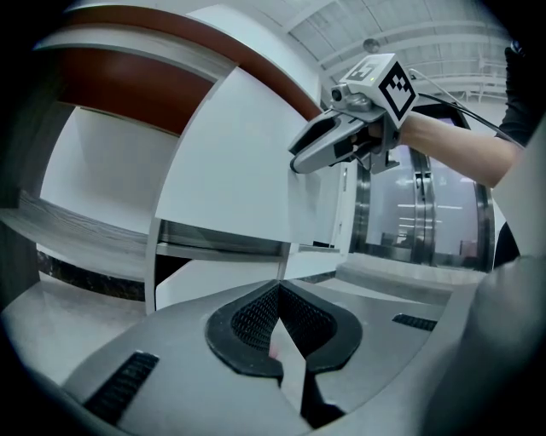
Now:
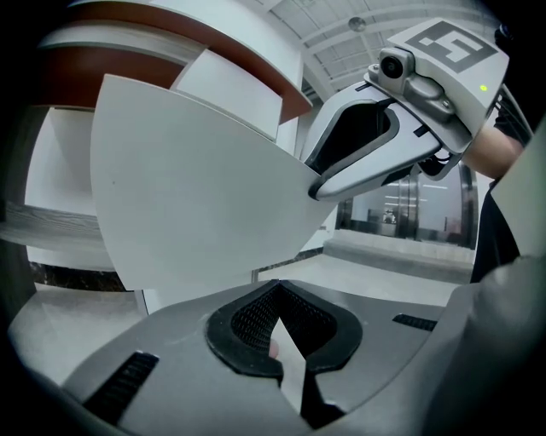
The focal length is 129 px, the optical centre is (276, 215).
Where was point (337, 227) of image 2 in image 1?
[351, 251]
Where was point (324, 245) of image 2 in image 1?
[337, 269]
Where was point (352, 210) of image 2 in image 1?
[367, 233]
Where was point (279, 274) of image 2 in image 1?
hidden
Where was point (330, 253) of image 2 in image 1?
[343, 278]
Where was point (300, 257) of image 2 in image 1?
[312, 280]
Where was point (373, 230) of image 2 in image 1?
[387, 254]
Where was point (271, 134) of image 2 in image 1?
hidden
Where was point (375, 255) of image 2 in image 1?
[390, 280]
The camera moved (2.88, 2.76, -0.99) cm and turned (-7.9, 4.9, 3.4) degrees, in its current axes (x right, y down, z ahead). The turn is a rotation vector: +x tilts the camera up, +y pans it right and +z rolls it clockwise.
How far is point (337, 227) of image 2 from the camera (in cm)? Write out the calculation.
In image 1: (351, 251)
Lens distortion: too large to triangulate
Estimated depth ≈ 167.9 cm
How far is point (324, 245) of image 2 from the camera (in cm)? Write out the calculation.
In image 1: (337, 269)
Lens distortion: too large to triangulate
Estimated depth ≈ 146.9 cm
